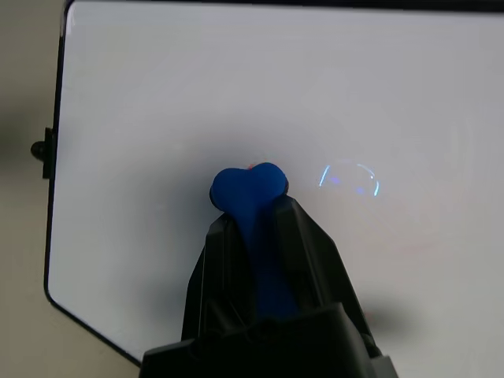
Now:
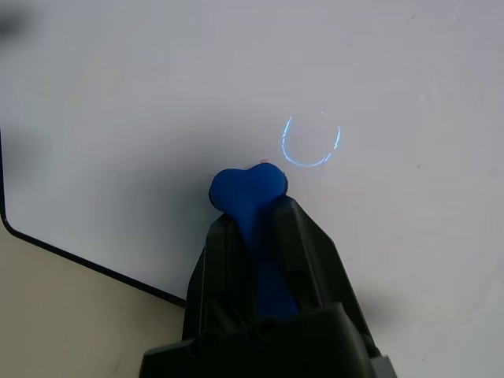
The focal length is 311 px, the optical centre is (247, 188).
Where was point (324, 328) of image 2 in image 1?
on the gripper
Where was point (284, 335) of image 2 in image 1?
on the gripper
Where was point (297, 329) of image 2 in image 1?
on the gripper
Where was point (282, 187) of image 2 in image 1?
on the gripper
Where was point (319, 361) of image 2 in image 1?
on the gripper
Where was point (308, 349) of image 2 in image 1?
on the gripper
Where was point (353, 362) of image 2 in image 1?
on the gripper
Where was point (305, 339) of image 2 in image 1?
on the gripper
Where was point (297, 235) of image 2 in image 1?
on the gripper
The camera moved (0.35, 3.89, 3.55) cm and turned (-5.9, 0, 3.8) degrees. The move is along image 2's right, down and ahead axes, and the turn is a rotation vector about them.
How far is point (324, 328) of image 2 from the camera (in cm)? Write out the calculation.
Match in image 1: it moves with the camera, so can't triangulate
Estimated depth: about 6.2 cm
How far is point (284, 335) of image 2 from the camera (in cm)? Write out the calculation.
Match in image 1: it moves with the camera, so can't triangulate
Estimated depth: about 6.3 cm
